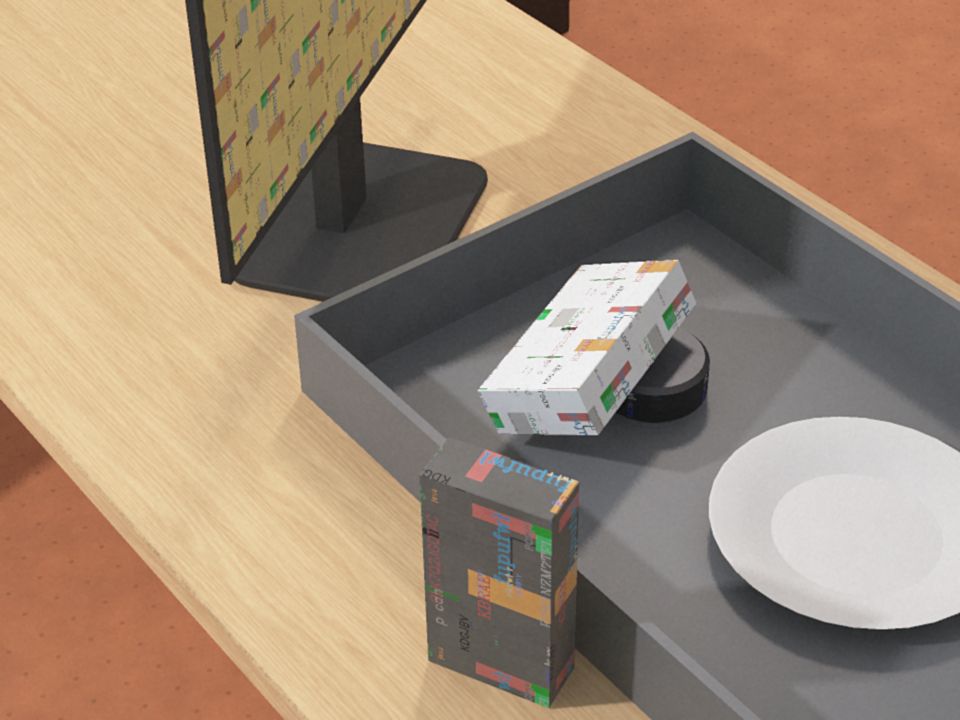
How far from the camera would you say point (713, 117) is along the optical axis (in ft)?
9.395

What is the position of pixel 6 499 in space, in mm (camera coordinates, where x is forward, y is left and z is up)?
(2250, 561, -165)

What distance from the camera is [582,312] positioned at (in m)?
1.411

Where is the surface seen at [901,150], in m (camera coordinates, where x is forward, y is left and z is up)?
(2.789, -0.619, 0.308)

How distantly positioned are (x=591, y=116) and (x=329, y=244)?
31.0 cm

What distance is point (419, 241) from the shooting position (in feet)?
5.234

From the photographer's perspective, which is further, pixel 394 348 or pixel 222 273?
pixel 394 348

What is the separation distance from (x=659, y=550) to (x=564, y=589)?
0.547ft

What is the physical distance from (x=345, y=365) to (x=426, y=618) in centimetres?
23.1

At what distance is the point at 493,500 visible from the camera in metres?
1.127

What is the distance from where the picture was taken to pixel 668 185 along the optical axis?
63.19 inches

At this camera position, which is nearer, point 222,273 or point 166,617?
point 222,273

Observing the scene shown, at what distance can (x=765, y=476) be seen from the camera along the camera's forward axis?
1365 millimetres

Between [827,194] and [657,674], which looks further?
[827,194]

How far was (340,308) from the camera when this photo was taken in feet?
4.702

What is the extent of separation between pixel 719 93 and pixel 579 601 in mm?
1804

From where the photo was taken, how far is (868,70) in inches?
116.54

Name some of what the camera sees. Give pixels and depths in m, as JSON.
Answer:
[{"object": "plate", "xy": [844, 521], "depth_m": 1.339}]
